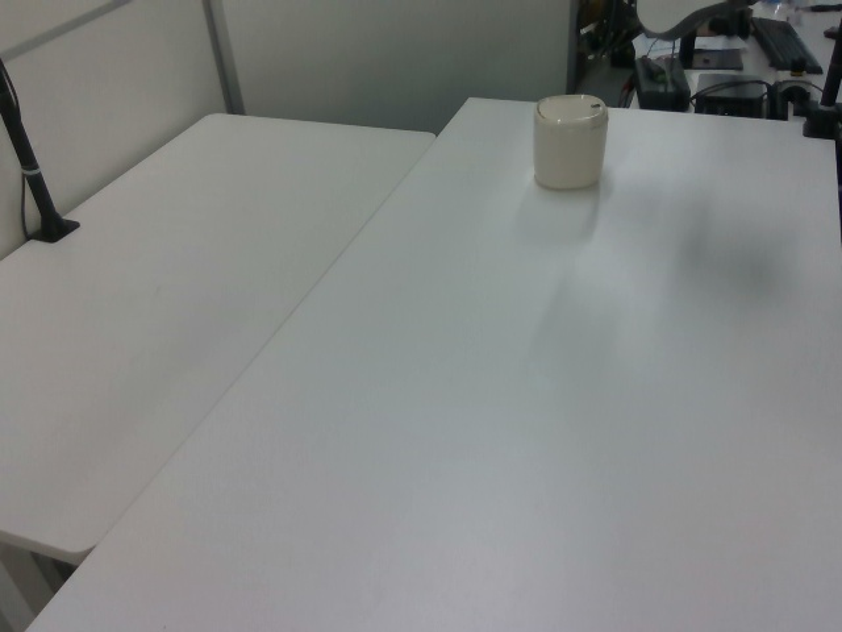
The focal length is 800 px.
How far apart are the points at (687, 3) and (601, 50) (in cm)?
31.1
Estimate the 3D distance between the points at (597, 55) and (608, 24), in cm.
8.5
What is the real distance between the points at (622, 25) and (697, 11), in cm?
22.9
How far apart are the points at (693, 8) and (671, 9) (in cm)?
3.0
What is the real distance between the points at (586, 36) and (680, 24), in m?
0.25
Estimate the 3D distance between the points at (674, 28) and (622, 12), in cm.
18.5
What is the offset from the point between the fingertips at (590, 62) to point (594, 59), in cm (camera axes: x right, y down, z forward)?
0.2, 0.3, -2.5
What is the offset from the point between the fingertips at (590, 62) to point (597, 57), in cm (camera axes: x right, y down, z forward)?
0.7, 0.1, -3.1
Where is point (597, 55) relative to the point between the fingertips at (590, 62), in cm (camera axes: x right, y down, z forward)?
0.6, 0.0, -3.6
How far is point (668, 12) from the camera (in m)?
1.08
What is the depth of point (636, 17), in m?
1.26
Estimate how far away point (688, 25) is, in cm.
108.3
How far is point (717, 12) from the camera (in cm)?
104.5
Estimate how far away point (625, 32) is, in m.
1.32
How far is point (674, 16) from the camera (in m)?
1.08
